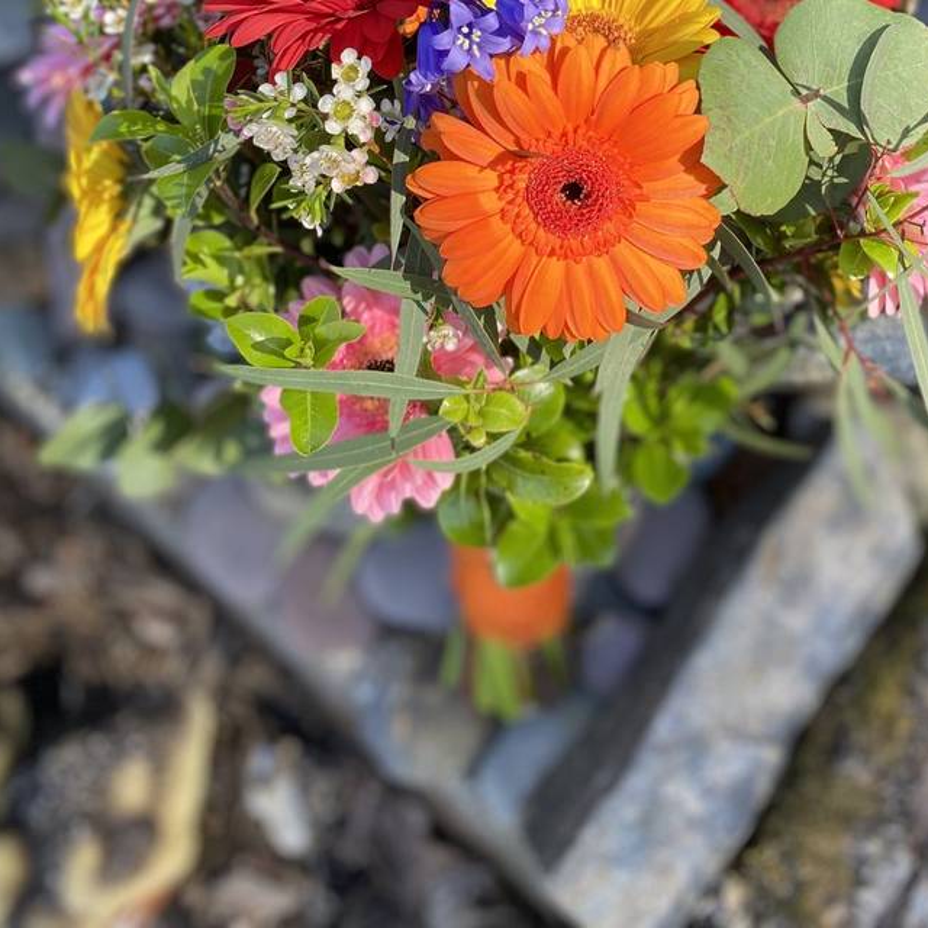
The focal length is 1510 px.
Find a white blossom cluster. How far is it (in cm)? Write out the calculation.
Position in the image: (318, 132)
Opposite edges: (315, 231), (344, 50)
Size in the image = √((344 - 315)² + (231 - 50)²) = 183 px
Real size ≈ 5.6 cm
Depth = focal length · real size / size in the image = 1510 · 5.6 / 183 = 46.2 cm
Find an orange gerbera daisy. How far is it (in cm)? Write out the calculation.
Position in the image: (570, 187)
Opposite edges: (442, 254), (703, 118)
Size in the image = √((703 - 442)² + (254 - 118)²) = 294 px
Real size ≈ 8.9 cm
Depth = focal length · real size / size in the image = 1510 · 8.9 / 294 = 45.7 cm
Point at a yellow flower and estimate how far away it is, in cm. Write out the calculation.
Position in the image: (93, 212)
Opposite edges: (87, 99), (99, 331)
Size in the image = √((99 - 87)² + (331 - 99)²) = 232 px
Real size ≈ 8.3 cm
Depth = focal length · real size / size in the image = 1510 · 8.3 / 232 = 54.0 cm
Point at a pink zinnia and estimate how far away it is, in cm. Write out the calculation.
Position in the image: (374, 411)
Opposite edges: (354, 248), (398, 512)
Size in the image = √((398 - 354)² + (512 - 248)²) = 268 px
Real size ≈ 9.3 cm
Depth = focal length · real size / size in the image = 1510 · 9.3 / 268 = 52.4 cm
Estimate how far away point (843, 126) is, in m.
0.49
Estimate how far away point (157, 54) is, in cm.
53.2
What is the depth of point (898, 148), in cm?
48.6
